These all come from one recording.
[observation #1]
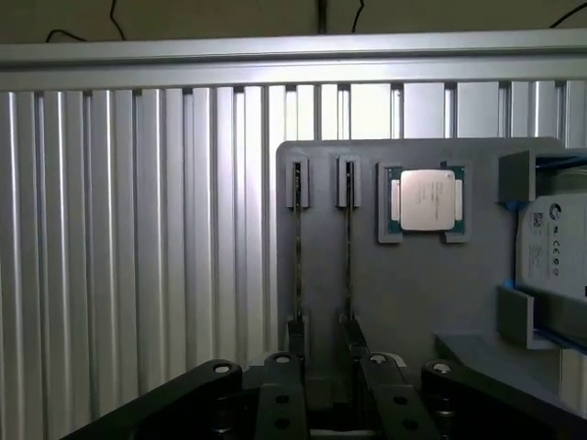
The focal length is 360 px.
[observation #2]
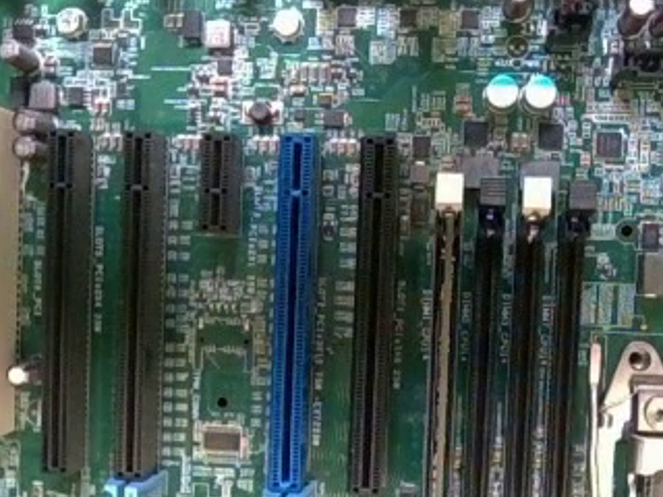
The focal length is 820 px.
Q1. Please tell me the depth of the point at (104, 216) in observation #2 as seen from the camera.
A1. 22.2 cm.

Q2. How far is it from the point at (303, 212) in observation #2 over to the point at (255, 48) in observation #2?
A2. 4.7 cm.

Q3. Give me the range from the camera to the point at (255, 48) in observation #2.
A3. 22.0 cm.

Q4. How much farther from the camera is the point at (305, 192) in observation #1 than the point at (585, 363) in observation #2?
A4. 4.1 cm.

